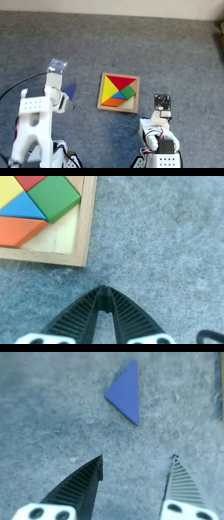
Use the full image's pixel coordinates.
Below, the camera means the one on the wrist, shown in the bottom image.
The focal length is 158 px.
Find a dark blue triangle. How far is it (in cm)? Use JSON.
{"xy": [125, 394], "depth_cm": 15.9}
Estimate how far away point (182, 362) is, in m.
0.152
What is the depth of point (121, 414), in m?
0.167
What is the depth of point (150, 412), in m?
0.163
